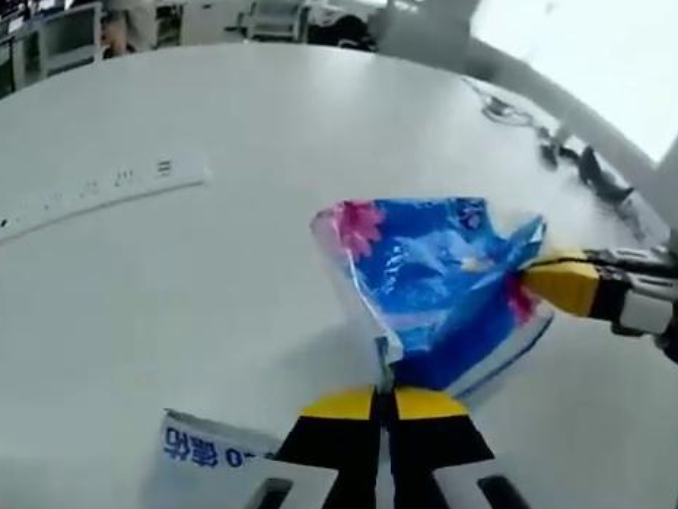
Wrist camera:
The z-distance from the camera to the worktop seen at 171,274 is 7.4 in.
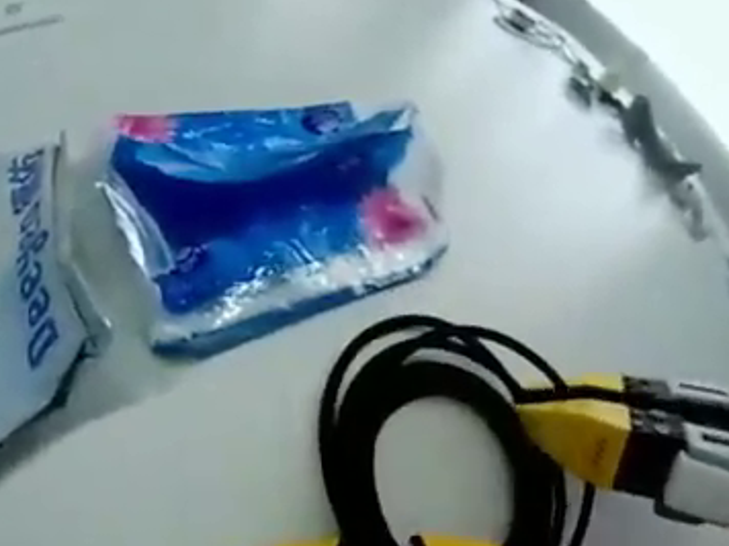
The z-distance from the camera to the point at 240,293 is 5.5 in.
